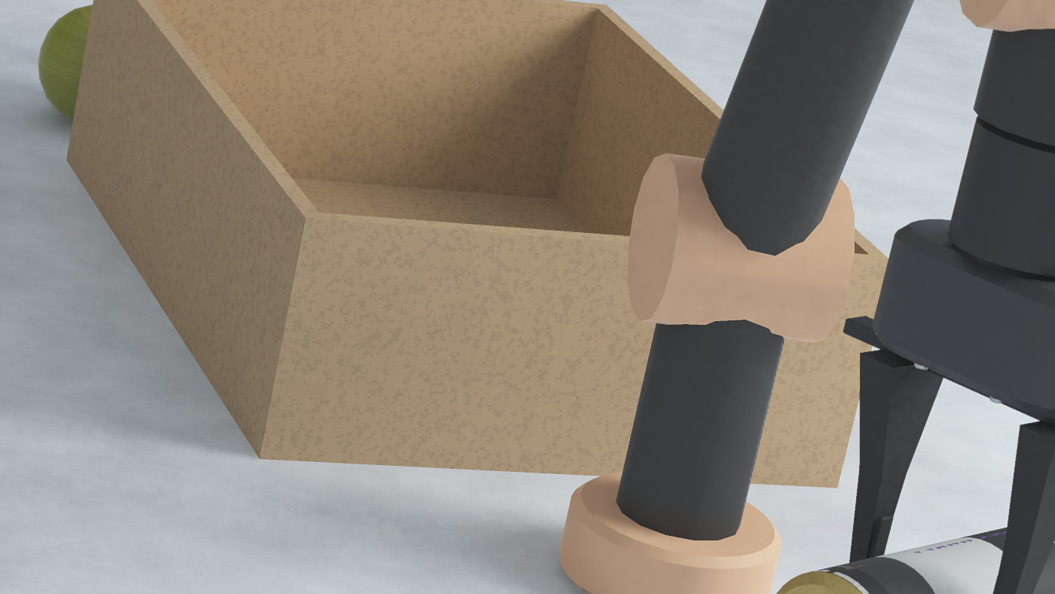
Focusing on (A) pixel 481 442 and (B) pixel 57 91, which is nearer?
(A) pixel 481 442

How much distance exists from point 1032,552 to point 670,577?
0.34 m

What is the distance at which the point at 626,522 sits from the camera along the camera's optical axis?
5.572 ft

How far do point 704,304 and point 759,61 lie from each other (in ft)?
0.38

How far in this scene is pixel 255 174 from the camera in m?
1.81

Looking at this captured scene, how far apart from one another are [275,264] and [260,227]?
31mm

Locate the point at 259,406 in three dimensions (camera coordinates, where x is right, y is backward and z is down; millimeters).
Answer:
(-125, -1778, 51)

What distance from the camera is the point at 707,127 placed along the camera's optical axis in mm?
2033

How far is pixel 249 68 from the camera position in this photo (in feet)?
6.97

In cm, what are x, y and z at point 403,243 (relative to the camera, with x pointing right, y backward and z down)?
(-5.7, -175.5, -2.4)

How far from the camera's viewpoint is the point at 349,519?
5.669ft

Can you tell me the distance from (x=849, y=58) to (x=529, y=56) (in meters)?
0.62

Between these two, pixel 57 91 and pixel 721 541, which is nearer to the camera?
pixel 721 541

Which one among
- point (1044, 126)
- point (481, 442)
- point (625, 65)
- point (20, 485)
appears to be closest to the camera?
point (1044, 126)

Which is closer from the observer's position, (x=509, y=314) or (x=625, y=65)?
(x=509, y=314)

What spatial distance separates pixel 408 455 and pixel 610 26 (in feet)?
1.45

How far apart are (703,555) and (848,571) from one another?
32.4 centimetres

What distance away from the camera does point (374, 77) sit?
7.063 feet

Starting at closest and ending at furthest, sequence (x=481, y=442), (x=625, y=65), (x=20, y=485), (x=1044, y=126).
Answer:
(x=1044, y=126) < (x=20, y=485) < (x=481, y=442) < (x=625, y=65)

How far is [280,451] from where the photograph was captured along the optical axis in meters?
1.77

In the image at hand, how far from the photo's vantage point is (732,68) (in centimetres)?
257.8

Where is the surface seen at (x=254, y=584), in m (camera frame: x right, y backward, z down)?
(-0.117, -1.641, 0.123)

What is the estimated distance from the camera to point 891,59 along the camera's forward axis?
8.806ft
